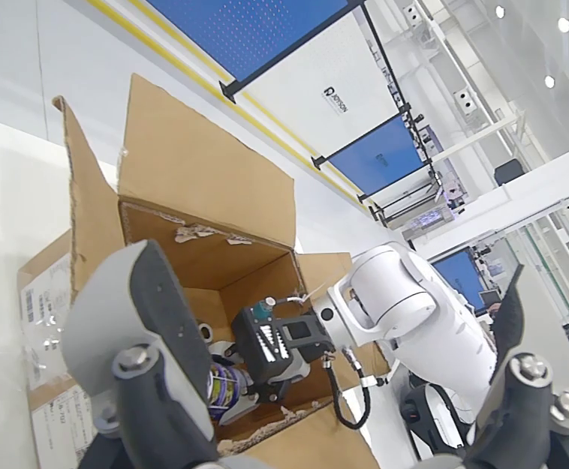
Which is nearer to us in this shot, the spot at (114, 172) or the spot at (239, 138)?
the spot at (114, 172)
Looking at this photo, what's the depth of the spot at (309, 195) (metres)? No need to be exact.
about 3.4 meters
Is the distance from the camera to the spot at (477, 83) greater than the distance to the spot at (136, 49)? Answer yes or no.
yes
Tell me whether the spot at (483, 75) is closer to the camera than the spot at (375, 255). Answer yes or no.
no
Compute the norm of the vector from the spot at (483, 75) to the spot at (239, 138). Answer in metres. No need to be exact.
about 6.5 meters
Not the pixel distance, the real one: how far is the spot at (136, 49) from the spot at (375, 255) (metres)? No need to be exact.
about 2.0 meters
